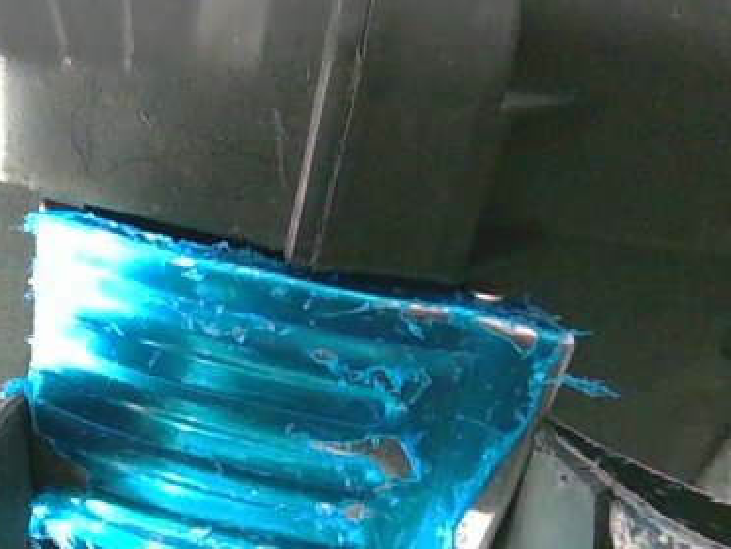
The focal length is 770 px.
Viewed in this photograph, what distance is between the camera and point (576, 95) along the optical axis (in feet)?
0.412

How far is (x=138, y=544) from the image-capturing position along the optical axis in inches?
4.91

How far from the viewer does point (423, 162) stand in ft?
0.356

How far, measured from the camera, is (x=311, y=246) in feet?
0.366

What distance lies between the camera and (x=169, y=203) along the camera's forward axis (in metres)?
0.110

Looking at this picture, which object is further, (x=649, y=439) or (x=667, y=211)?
(x=649, y=439)

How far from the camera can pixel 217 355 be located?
115 mm

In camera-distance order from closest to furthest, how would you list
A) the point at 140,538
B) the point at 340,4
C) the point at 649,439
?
the point at 340,4 → the point at 140,538 → the point at 649,439

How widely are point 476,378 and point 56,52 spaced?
7.7 cm

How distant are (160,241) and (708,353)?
4.62 inches

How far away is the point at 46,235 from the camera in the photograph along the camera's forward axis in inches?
4.35

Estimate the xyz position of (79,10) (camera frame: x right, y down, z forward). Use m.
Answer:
(-0.040, -0.037, 0.104)

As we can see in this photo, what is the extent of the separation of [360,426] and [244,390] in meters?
0.019

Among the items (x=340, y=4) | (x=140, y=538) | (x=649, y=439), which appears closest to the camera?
(x=340, y=4)

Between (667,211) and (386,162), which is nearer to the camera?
(386,162)

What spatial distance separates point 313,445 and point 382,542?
0.86 inches

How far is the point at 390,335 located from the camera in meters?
0.114

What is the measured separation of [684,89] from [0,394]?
0.131 meters

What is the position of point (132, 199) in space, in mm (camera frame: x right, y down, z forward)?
(-34, -11, 110)

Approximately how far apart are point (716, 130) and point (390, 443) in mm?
75

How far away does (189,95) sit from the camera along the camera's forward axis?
0.345 ft

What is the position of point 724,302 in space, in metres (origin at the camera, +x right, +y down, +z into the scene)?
(0.070, 0.006, 0.161)
